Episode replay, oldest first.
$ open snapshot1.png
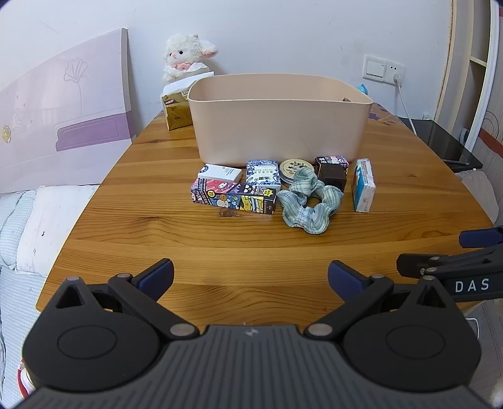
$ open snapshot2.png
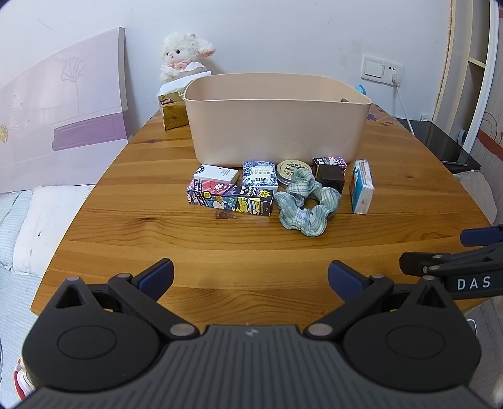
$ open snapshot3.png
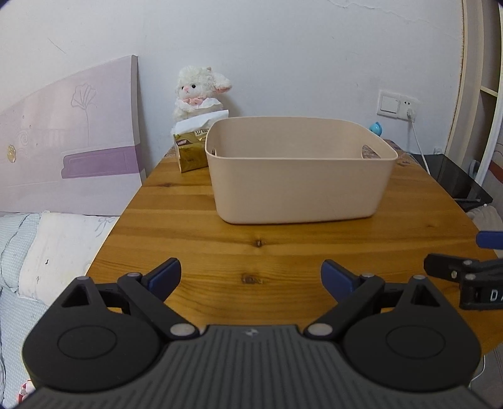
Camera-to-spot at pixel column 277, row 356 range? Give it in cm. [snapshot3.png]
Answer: 5.0 centimeters
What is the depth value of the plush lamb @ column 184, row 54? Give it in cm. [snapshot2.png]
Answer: 51.9 centimeters
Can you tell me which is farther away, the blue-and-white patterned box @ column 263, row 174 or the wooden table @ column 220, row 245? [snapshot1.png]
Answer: the blue-and-white patterned box
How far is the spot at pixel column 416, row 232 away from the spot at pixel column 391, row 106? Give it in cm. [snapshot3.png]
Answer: 53.0 centimeters
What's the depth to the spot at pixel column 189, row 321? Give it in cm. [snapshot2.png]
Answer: 19.3 centimeters
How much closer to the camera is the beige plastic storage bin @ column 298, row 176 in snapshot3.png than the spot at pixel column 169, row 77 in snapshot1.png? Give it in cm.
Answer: 25.8 centimeters
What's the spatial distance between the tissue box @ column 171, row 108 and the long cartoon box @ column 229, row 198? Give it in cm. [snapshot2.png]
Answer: 31.2 centimeters
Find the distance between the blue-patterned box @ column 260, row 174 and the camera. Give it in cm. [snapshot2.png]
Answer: 31.9 centimeters
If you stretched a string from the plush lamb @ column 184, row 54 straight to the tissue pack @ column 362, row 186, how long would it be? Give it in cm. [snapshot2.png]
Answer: 55.6 centimeters
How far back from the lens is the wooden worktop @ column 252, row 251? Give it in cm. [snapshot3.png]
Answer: 31.9 centimeters
